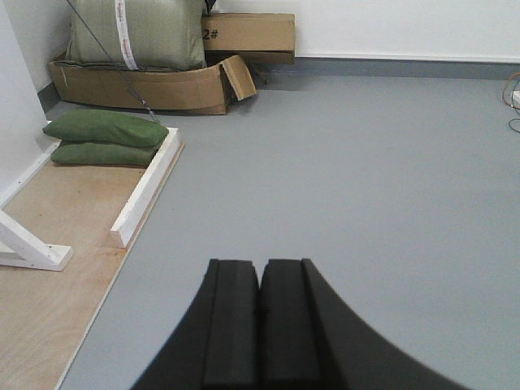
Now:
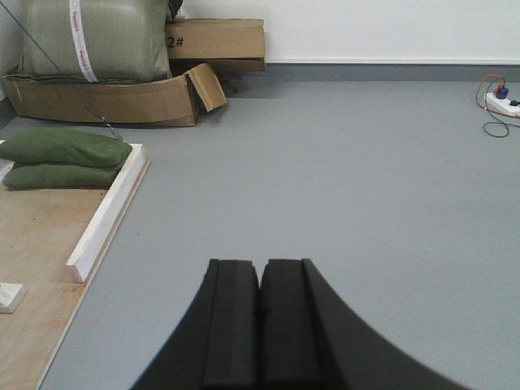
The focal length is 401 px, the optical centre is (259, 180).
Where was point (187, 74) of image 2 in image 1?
[220, 64]
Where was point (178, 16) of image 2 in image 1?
[213, 10]
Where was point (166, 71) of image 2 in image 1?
[202, 61]
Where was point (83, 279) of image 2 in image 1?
[124, 245]
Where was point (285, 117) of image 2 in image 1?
[312, 108]
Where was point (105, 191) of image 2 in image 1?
[143, 169]
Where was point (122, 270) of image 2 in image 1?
[159, 239]
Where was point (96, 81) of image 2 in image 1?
[136, 69]
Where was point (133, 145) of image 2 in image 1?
[170, 129]
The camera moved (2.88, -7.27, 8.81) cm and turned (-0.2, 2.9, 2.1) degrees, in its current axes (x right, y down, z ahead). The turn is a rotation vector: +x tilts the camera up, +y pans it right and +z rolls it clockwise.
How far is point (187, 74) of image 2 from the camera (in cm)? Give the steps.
Same point in image 1: (220, 64)
Lens distortion: small
With the camera's turn undone = (220, 64) rotated by (0.2, -2.9, -2.1) degrees = (195, 64)
Disparity in y = 64 - 74 = -10 px
Pixels from centre = 64 - 180 = -116 px
Depth = (focal length * move down - pixels from centre * move ahead) / disparity = (401 * (-7.27) - (-116) * 8.81) / (-10) = (-2915.27 - (-1021.96)) / (-10) = -1893.31 / (-10) = 189.3 cm
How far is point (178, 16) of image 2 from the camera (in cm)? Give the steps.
Same point in image 1: (213, 10)
Lens distortion: small
With the camera's turn undone = (213, 10) rotated by (0.2, -2.9, -2.1) degrees = (186, 9)
Disparity in x = 186 - 178 = 8 px, too small to triangulate
Depth by eye ≈ 224.3 cm
